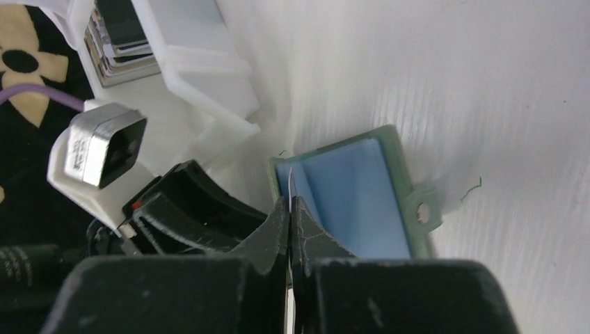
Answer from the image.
The spot at 260,73 lies at roughly 24.4 cm from the camera.
The spot at 460,68 has a depth from the camera of 15.7 cm.
From the spot at 218,105 to the spot at 111,47 it is 10.9 cm.
Depth-wise, the spot at 268,97 exceeds the spot at 425,243 by 6.0 cm.
The spot at 111,47 sits 23.5 cm from the camera.
Of the spot at 395,46 and the spot at 218,105, the one nearer the lens is the spot at 395,46.
